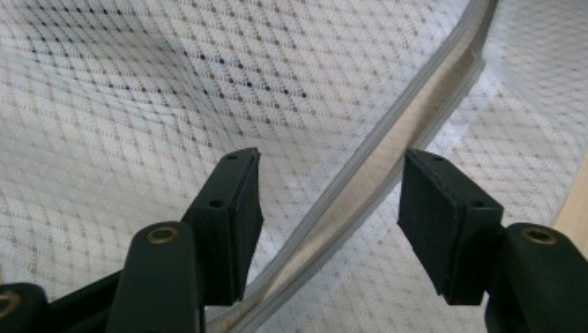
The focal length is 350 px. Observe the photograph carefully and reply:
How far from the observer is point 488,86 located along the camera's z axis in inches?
7.15

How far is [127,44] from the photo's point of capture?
170mm

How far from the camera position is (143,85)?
6.76 inches

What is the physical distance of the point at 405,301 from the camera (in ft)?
0.452

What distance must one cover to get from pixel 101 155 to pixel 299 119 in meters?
0.091

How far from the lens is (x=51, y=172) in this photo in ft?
0.522

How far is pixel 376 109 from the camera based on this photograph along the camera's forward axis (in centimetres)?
17.2

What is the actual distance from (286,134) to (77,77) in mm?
106

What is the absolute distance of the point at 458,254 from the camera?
72mm

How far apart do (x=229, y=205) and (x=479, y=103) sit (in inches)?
6.01

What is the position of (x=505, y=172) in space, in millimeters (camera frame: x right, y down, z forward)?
(100, 3, 161)

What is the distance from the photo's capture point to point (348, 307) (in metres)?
0.137

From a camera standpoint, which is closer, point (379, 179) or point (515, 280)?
point (515, 280)

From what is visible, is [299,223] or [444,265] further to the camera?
[299,223]

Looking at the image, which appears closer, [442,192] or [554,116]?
[442,192]

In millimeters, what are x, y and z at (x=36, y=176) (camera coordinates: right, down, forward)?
(-113, 4, 158)

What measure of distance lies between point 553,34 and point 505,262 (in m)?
0.193
